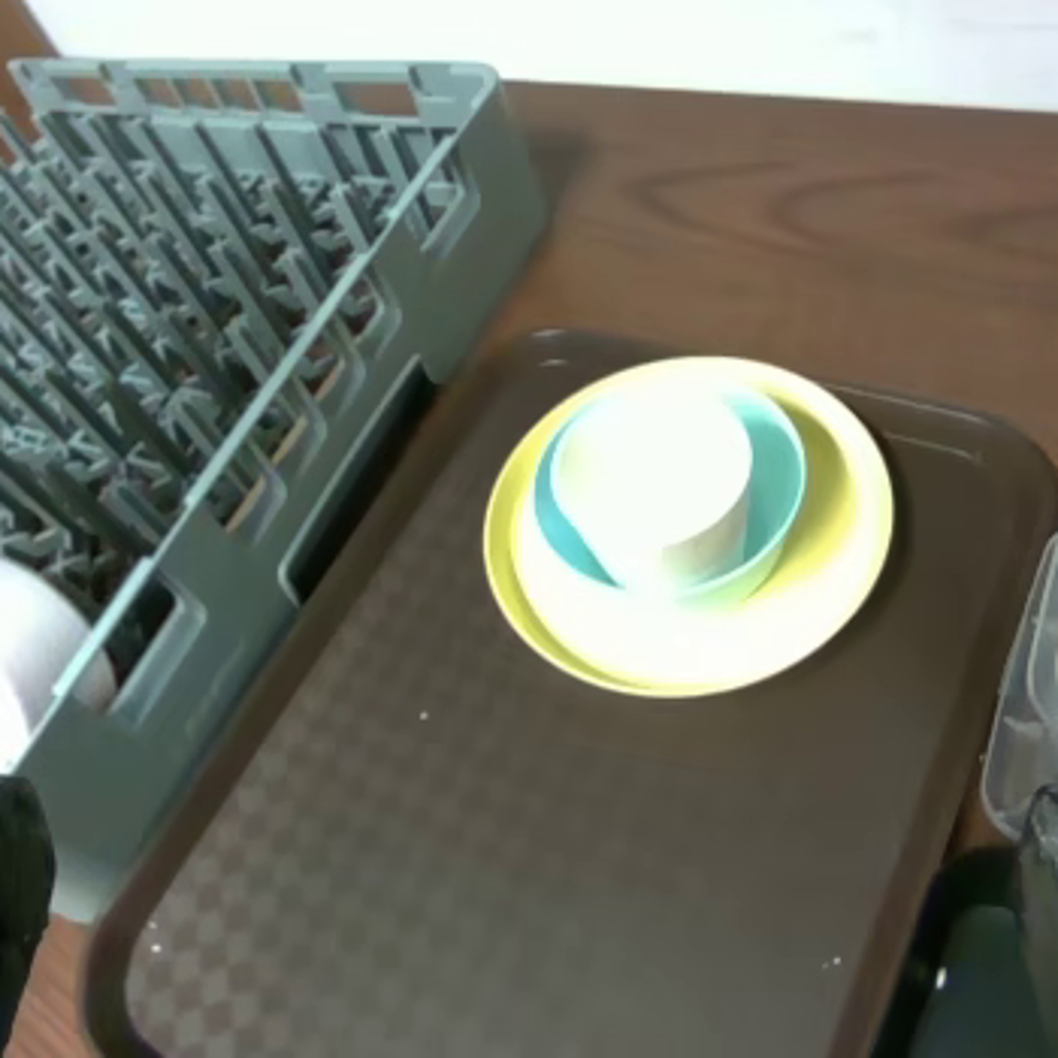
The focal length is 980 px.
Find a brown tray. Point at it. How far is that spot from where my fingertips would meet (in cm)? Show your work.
Where the fingertips would meet: pixel (518, 870), depth ≈ 9.5 cm
Brown tray: pixel (491, 863), depth ≈ 39.6 cm
Ahead = object depth - fingertip depth = 39.6 - 9.5 = 30.1 cm
Right of the fingertips ≈ -1.2 cm
Down from the fingertips ≈ 10.8 cm
Straight-line distance = √(ahead² + right² + down²) = √(30.1² + (-1.2)² + 10.8²) = 32.0 cm
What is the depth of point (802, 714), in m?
0.40
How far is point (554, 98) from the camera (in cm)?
70.5
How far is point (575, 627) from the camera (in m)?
0.44
